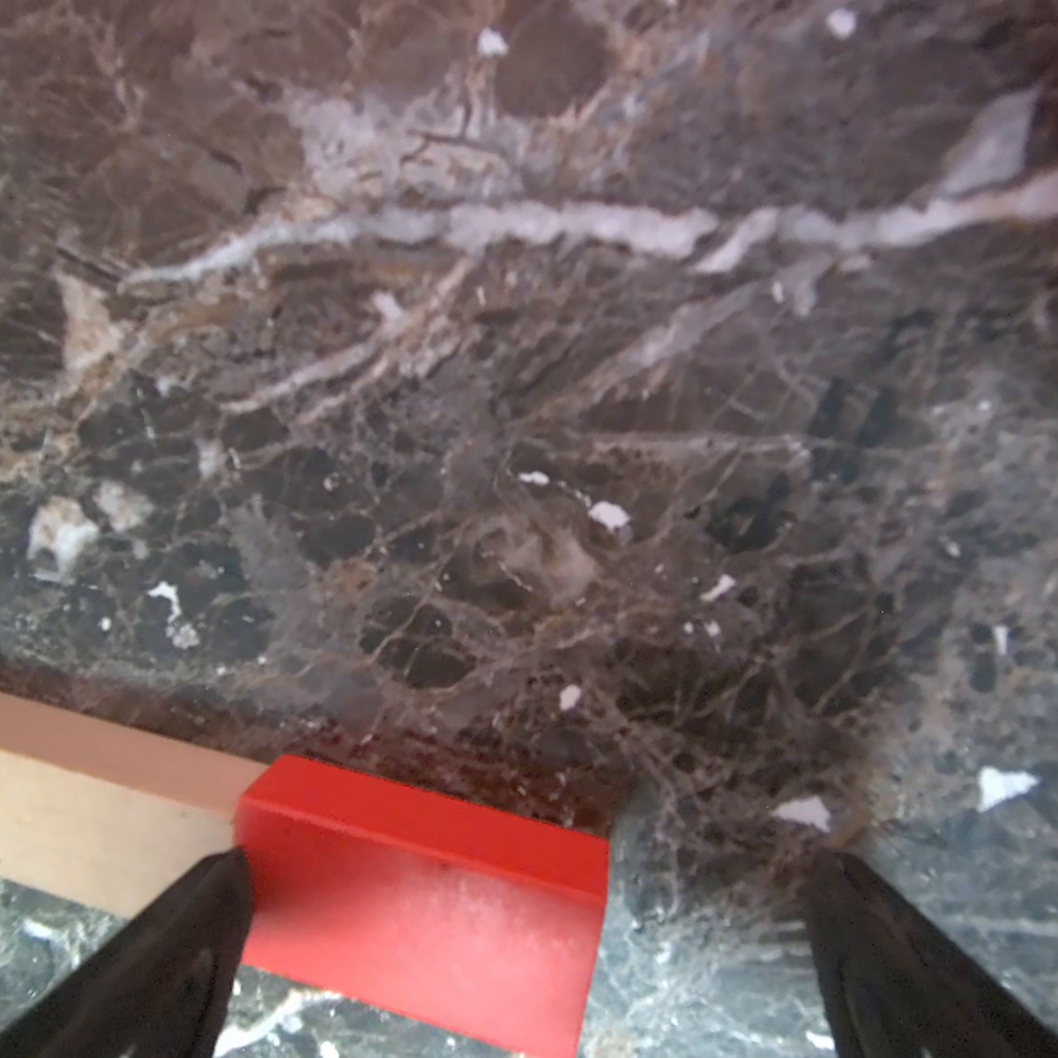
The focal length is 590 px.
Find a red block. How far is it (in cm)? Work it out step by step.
Location: (427, 905)
Opposite edges: (249, 861), (596, 956)
Size in the image = √((596 − 249)² + (956 − 861)²) = 360 px
True size ≈ 5.6 cm
Depth = focal length × true size / size in the image = 590 × 5.6 / 360 = 9.2 cm
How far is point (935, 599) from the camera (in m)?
0.087
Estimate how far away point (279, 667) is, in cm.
10.7
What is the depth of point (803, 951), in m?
0.099
